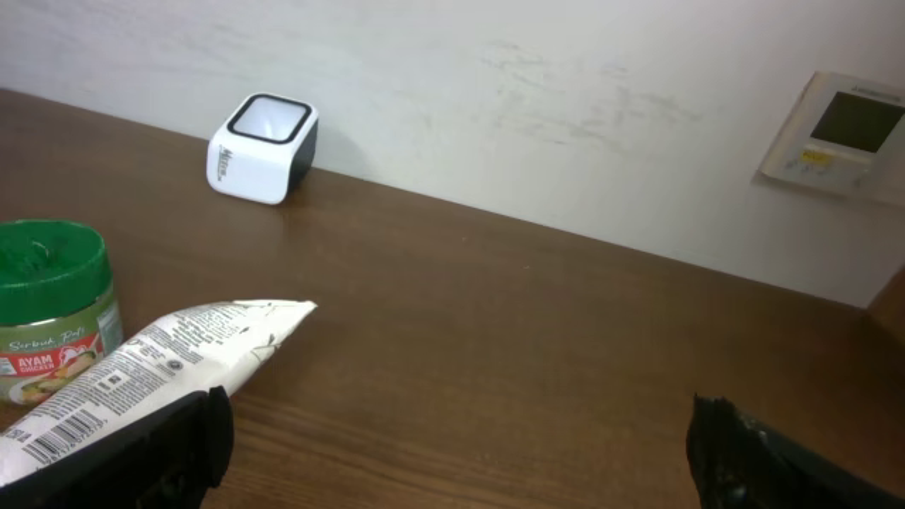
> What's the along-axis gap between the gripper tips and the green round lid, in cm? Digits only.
13.5
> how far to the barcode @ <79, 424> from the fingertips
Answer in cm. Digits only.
20.2
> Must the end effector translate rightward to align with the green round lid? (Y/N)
N
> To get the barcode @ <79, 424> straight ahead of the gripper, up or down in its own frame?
down
